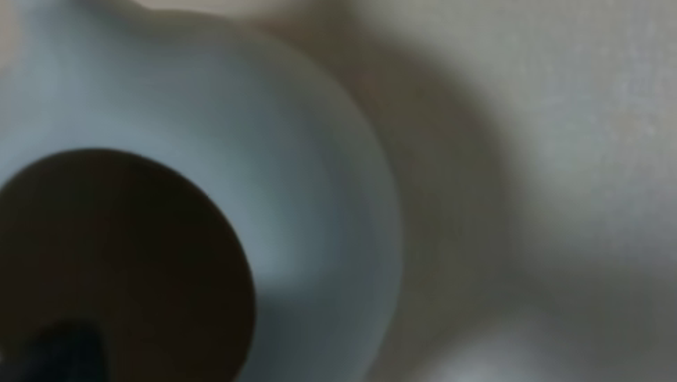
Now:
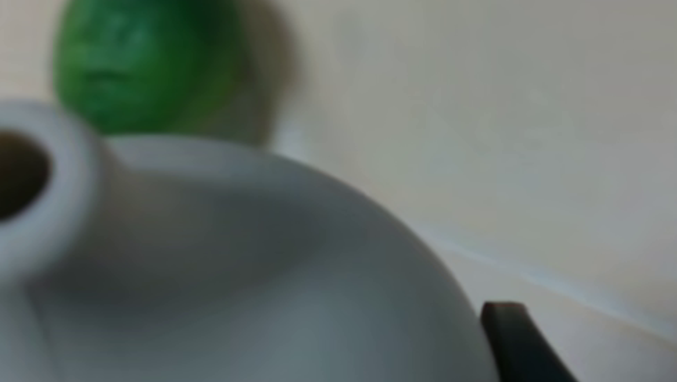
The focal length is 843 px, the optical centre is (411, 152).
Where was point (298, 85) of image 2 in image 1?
out of view
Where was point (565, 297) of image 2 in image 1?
out of view
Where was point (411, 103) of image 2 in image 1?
out of view
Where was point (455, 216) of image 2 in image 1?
out of view
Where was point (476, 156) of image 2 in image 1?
out of view
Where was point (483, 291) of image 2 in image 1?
out of view
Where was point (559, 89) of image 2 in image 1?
out of view
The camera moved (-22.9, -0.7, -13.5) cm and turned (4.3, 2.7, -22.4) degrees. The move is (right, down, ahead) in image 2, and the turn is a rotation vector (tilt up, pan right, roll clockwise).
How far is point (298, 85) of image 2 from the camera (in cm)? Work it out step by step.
Same point in image 1: out of view, so can't triangulate
Estimated depth ~ 34.2 cm
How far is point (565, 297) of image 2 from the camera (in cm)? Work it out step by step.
Same point in image 1: out of view, so can't triangulate
Estimated depth ~ 33.9 cm
